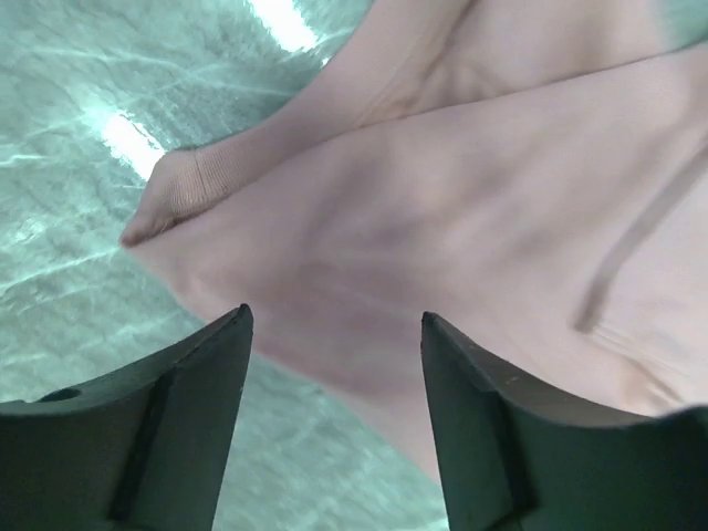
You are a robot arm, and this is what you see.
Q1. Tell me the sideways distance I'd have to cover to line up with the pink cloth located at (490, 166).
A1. About 6.5 cm to the right, I think.

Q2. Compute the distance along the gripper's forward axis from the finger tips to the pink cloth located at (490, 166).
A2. Around 7.4 cm to go.

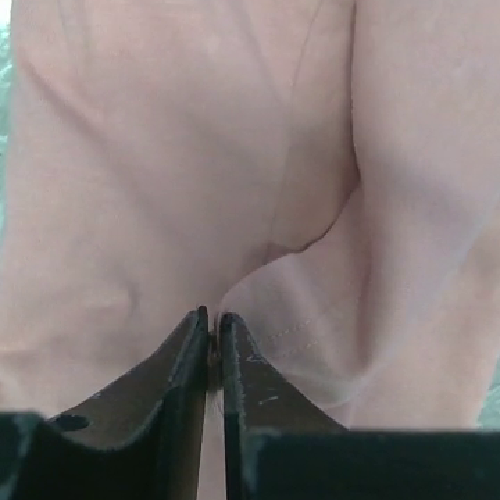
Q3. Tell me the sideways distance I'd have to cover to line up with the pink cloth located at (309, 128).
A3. About 2.9 cm to the right, I think.

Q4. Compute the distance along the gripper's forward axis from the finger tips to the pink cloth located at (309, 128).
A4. Around 6.7 cm to go.

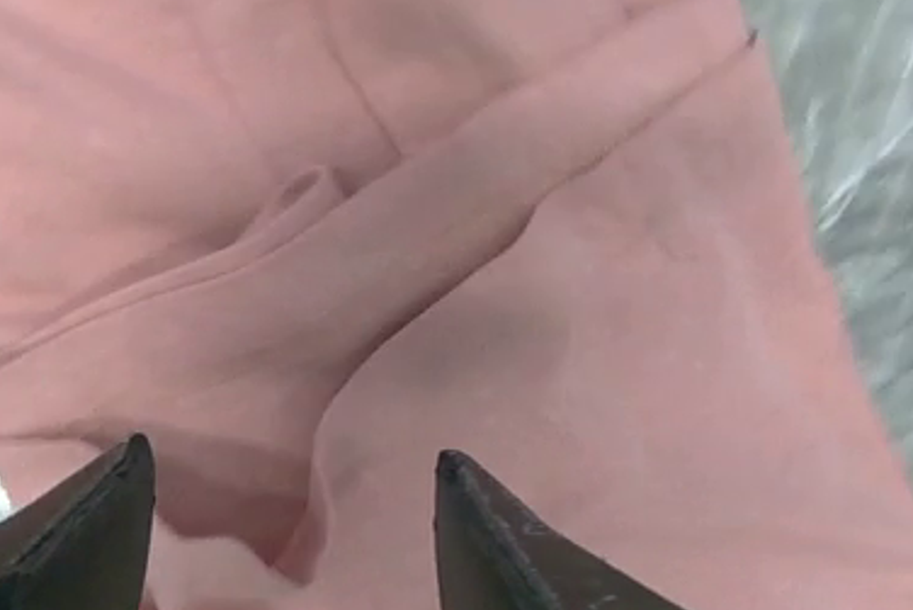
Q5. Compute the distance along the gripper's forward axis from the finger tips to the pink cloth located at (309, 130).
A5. Around 10.8 cm to go.

